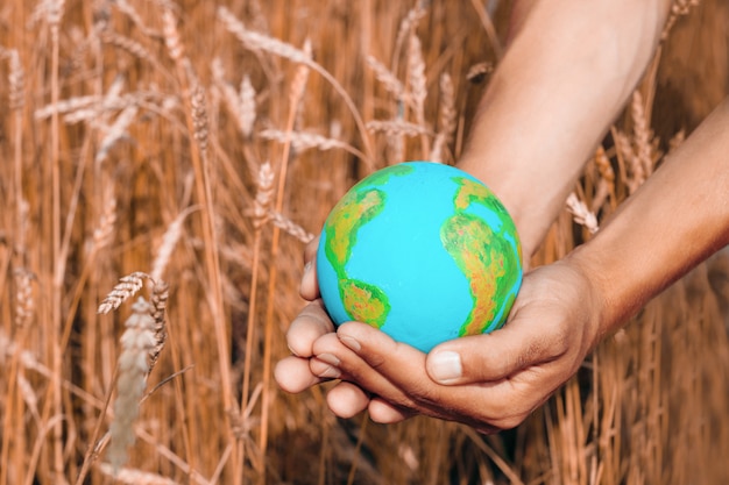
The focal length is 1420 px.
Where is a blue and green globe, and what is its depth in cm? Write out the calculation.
Pixel: (419, 255)
Endpoints: (319, 245), (519, 264)
Span in pixels = √((519 - 319)² + (264 - 245)²) = 201 px
True span ≈ 10.5 cm
Depth = focal length · true span / span in pixels = 1420 · 10.5 / 201 = 74.2 cm
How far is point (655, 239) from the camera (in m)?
0.767
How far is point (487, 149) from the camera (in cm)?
85.6
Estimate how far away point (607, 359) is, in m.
0.883
